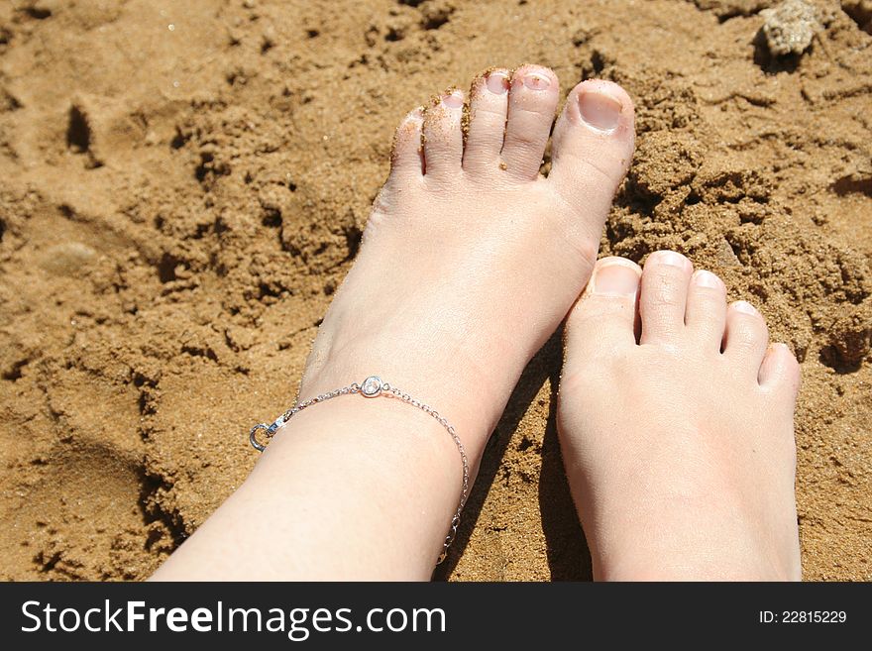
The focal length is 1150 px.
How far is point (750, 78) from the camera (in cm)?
49.6
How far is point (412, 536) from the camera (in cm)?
39.6
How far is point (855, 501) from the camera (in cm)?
44.4
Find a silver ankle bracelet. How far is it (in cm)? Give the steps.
Position in the image: (378, 391)
Endpoints: (298, 403), (469, 477)
Size in the image = sqrt((469 - 298)^2 + (477 - 403)^2) = 186 px
Real size ≈ 6.8 cm
Distance from the camera = focal length * real size / size in the image = 1150 * 6.8 / 186 = 42.0 cm
